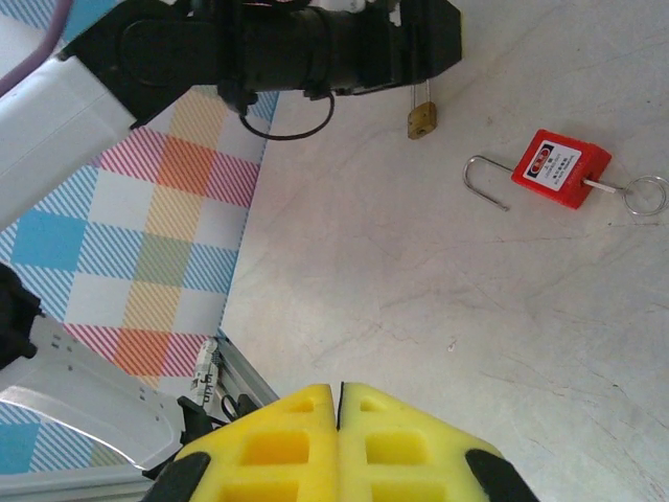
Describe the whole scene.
A pale, marbled surface holds an open red lock with a key in it and, further up, a smaller brass-coloured lock. A black and white robot arm reaches in from the left, above a colourful checked cloth. Yellow gripper fingers show at the bottom edge.
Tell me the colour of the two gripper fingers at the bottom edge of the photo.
The gripper fingers are yellow.
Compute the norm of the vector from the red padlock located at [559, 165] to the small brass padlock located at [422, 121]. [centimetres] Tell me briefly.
roughly 15.9 centimetres
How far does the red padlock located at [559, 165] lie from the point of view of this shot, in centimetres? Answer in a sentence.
It's roughly 26.0 centimetres from the lens.
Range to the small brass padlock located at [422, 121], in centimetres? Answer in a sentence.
It's roughly 39.1 centimetres from the lens.
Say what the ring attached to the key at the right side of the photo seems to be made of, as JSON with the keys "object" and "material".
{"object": "key ring", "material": "metal"}
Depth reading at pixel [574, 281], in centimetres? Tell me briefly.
Estimated at 26.0 centimetres.
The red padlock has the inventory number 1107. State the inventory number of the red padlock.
The red padlock's inventory number is 1107.
